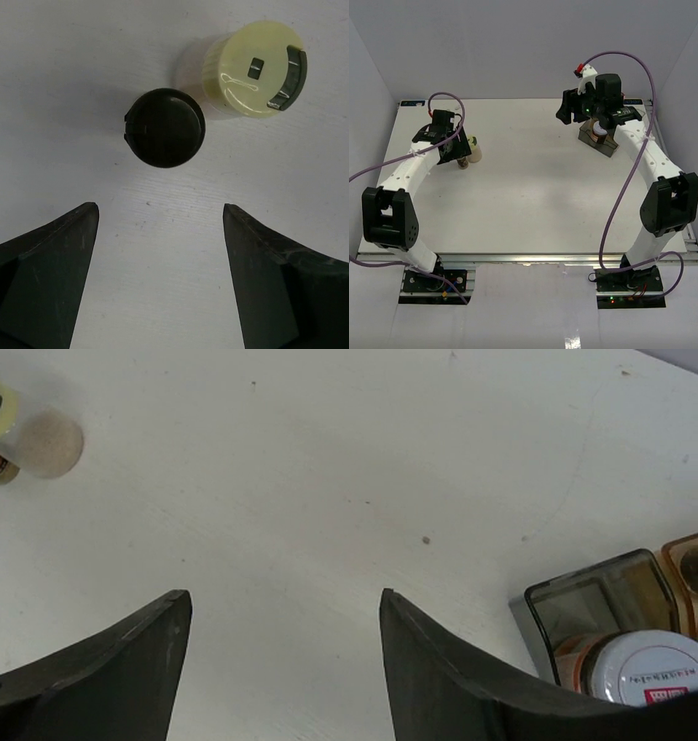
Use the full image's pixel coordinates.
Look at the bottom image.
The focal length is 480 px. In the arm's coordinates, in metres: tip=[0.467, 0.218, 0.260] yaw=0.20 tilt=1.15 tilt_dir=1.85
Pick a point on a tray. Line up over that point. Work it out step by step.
Tray: at (581, 601)
Where the gripper would land: (350, 643)
Error right in the picture ≈ 0.170 m
Error up in the picture ≈ 0.030 m
Picture right, in the arm's axes = (cos(yaw), sin(yaw)) = (cos(0.20), sin(0.20)) = (0.980, 0.199)
Picture up, in the arm's axes = (-sin(yaw), cos(yaw)) = (-0.199, 0.980)
Move = error right · picture right + error up · picture up = 0.170 · (0.980, 0.199) + 0.030 · (-0.199, 0.980) = (0.161, 0.063) m
New position = tip + move = (0.467, 0.218) + (0.161, 0.063) = (0.628, 0.281) m
Length of the move = √(0.161² + 0.063²) = 0.173 m
Lined up to begin with (within 0.02 m)? 0.173 ≥ 0.02, so no
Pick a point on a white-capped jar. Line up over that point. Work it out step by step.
White-capped jar: at (650, 669)
Where the gripper would land: (350, 643)
Error right in the picture ≈ 0.164 m
Error up in the picture ≈ -0.019 m
Picture right, in the arm's axes = (cos(yaw), sin(yaw)) = (cos(0.20), sin(0.20)) = (0.980, 0.199)
Picture up, in the arm's axes = (-sin(yaw), cos(yaw)) = (-0.199, 0.980)
Move = error right · picture right + error up · picture up = 0.164 · (0.980, 0.199) + (-0.019) · (-0.199, 0.980) = (0.165, 0.014) m
New position = tip + move = (0.467, 0.218) + (0.165, 0.014) = (0.632, 0.232) m
Length of the move = √(0.165² + 0.014²) = 0.166 m
Lined up to begin with (within 0.02 m)? 0.166 ≥ 0.02, so no
